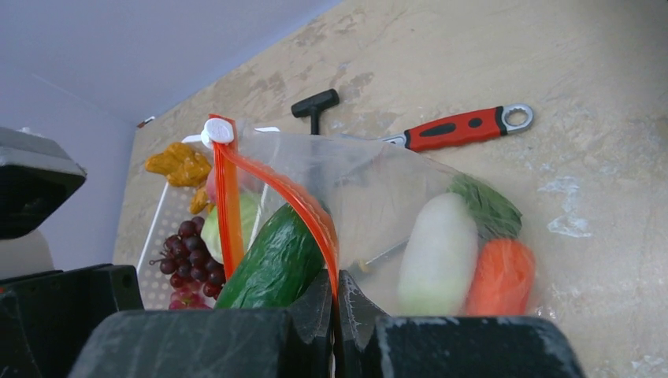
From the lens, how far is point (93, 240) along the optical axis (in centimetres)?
67.4

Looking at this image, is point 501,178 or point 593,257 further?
point 501,178

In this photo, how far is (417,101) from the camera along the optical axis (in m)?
0.43

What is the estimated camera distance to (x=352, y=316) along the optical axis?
8.9 centimetres

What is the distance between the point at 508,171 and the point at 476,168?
3.1cm

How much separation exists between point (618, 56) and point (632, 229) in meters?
0.17

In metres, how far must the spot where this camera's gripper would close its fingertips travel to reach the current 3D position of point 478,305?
0.17

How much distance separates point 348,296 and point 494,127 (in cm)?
31.0

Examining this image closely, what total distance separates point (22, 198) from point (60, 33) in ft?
2.13

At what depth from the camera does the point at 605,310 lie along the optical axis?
27.1 cm

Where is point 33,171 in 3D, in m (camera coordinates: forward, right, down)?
(0.134, -0.122, -0.009)

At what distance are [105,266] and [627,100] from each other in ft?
1.41

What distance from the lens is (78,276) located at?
16.7 centimetres

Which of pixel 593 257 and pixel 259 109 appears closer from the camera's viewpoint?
pixel 593 257

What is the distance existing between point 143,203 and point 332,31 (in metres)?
0.49

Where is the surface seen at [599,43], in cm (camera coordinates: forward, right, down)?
(33.9, 26.1, -15.0)

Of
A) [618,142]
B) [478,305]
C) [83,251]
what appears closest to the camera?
[478,305]

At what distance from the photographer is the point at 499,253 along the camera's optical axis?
289 mm

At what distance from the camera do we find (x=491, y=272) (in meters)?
0.28

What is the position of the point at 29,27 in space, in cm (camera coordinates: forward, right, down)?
(58.2, -53.4, -28.6)

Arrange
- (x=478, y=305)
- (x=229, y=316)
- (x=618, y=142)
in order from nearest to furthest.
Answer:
(x=229, y=316) → (x=478, y=305) → (x=618, y=142)

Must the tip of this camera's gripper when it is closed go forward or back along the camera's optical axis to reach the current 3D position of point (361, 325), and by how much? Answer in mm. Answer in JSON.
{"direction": "back", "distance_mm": 64}

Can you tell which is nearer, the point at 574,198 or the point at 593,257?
the point at 593,257

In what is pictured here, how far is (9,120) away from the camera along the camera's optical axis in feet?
2.02

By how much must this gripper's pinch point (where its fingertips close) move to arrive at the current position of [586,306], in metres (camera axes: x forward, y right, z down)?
(0.131, 0.205, 0.057)

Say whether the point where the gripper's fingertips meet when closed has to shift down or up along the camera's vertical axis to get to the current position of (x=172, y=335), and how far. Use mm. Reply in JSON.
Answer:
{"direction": "up", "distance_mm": 22}

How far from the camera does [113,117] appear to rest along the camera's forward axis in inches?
30.96
